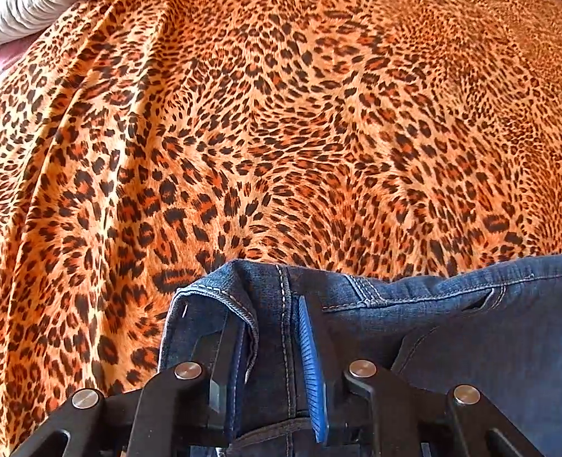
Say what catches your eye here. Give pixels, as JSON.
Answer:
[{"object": "leopard-print bed cover", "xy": [296, 87]}]

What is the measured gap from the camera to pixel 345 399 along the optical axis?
0.073m

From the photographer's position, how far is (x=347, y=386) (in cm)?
7.6

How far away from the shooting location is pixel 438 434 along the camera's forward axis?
6.3cm

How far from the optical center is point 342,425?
0.065 meters

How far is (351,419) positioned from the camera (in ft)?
0.217

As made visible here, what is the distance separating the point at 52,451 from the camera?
0.047 metres

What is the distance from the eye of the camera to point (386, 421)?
0.062 m
